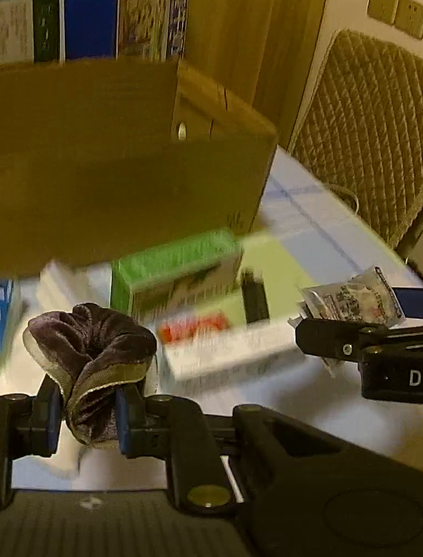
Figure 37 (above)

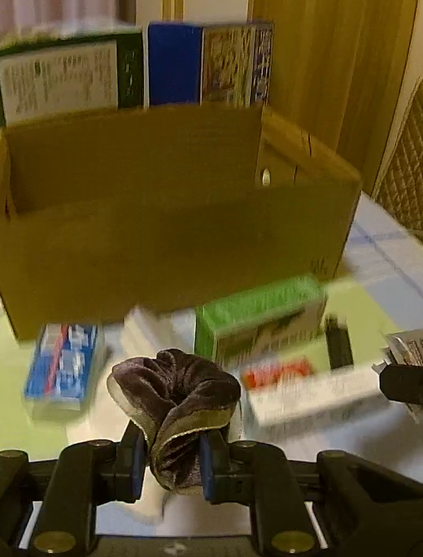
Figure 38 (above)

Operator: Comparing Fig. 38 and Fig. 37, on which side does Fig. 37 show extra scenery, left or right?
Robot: right
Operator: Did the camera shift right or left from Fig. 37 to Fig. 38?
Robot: left
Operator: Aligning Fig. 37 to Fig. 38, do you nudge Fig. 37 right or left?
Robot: right
